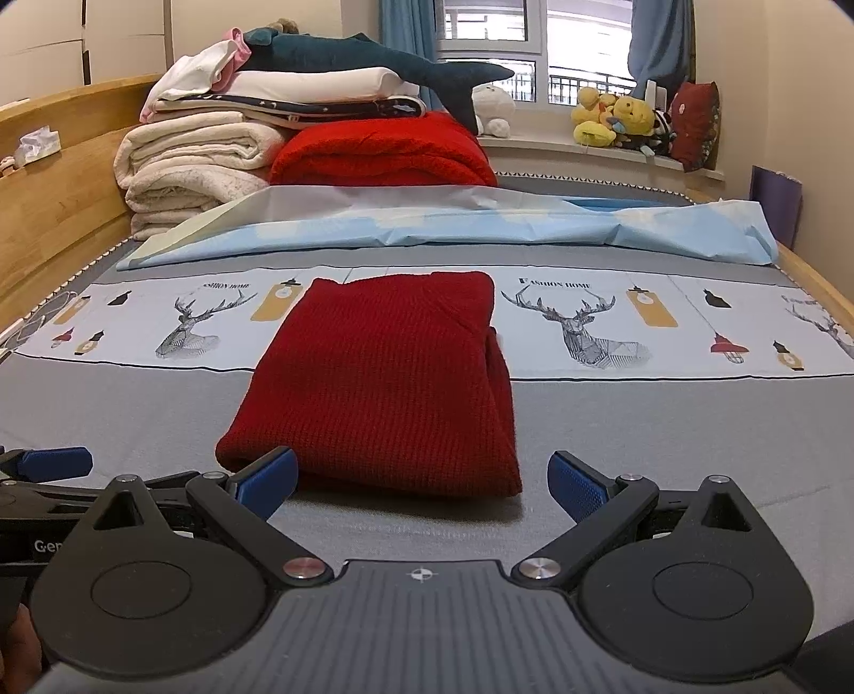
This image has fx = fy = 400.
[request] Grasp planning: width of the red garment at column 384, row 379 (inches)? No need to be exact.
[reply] I'd estimate 10in.
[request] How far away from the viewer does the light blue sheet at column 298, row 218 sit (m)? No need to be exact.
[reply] Roughly 0.93m.
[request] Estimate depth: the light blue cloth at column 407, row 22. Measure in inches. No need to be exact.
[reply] I'd say 56in.
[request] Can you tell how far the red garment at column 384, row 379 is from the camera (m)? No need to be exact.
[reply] Roughly 0.34m from the viewpoint.
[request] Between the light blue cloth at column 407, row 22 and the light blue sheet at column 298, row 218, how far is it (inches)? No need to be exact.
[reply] 55in
